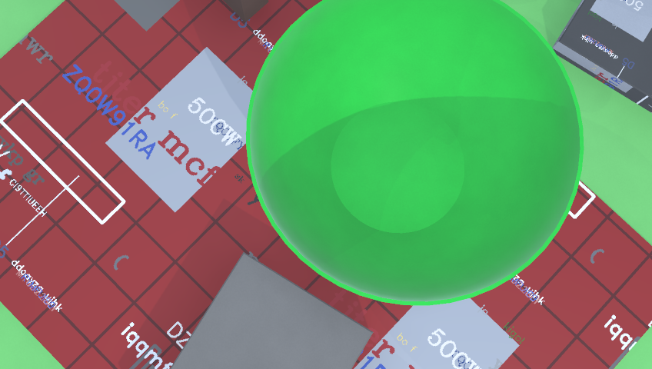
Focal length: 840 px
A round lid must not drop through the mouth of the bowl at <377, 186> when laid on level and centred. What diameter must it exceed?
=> 18 centimetres
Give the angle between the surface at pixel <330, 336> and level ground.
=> 0 deg
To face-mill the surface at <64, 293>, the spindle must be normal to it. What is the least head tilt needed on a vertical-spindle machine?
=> 0 deg
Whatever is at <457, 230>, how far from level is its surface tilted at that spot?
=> 47 deg
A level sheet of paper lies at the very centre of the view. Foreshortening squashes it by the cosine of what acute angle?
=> 10 deg
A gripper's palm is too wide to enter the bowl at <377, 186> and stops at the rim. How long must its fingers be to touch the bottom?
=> 9 centimetres
